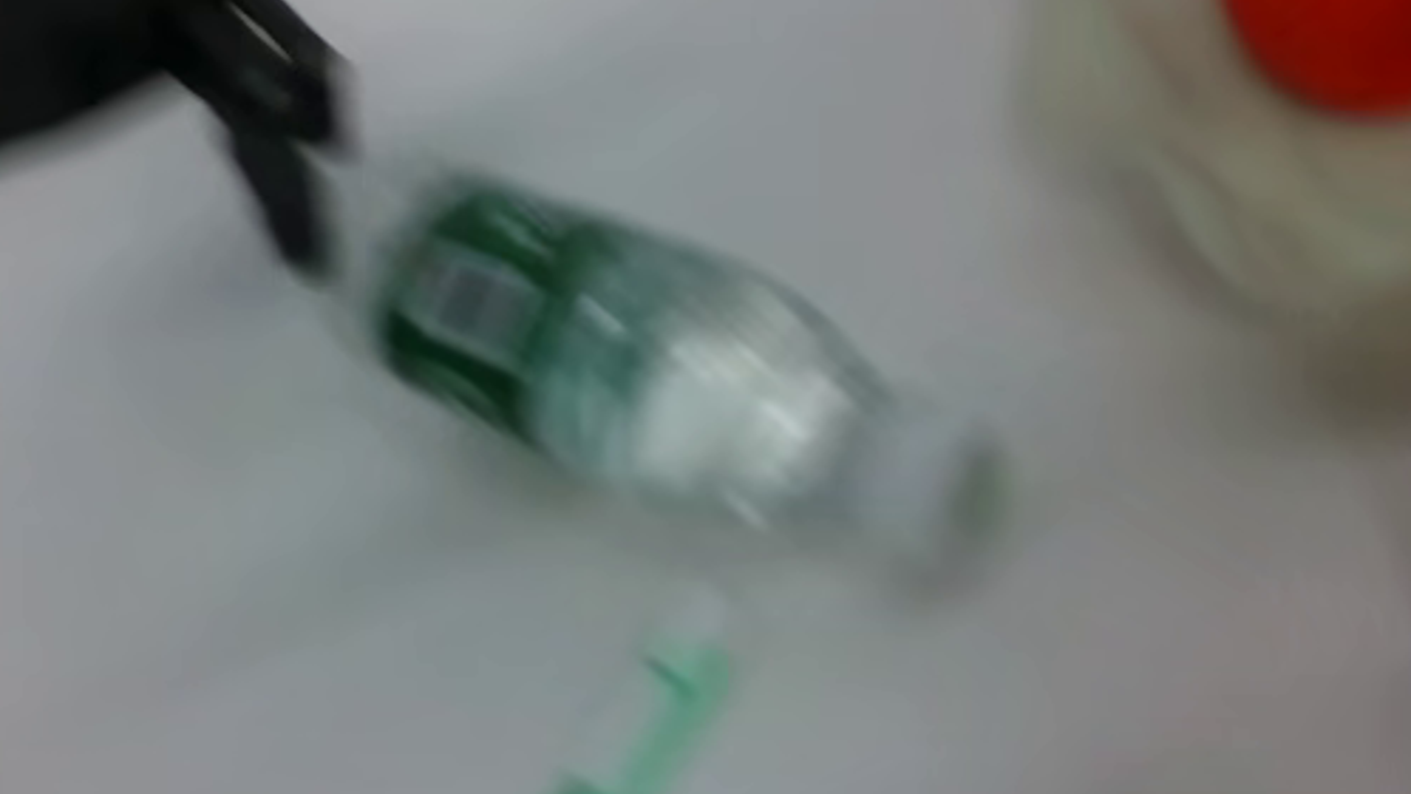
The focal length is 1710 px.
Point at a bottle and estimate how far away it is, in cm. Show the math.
Location: (633, 353)
Edges: (628, 491), (708, 254)
Size in the image = √((708 - 628)² + (491 - 254)²) = 250 px
Physical size ≈ 5.6 cm
Depth = focal length × physical size / size in the image = 1710 × 5.6 / 250 = 38.3 cm
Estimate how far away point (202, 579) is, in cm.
44.3
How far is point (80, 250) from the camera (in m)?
0.551
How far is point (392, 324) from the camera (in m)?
0.402
